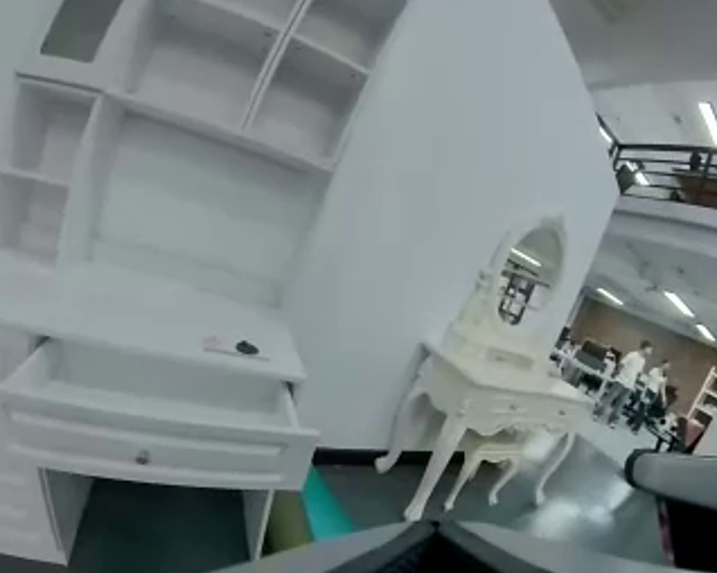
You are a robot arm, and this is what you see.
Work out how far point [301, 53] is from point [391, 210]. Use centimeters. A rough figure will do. Roughly 66 cm.
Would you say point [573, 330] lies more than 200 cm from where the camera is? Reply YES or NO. YES
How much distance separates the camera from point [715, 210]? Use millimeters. Depth: 2518 mm.
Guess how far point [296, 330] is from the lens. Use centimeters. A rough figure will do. That's 141 cm.
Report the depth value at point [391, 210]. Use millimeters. Roughly 1418 mm from the viewpoint.
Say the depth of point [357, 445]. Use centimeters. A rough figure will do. Somewhere near 165 cm.
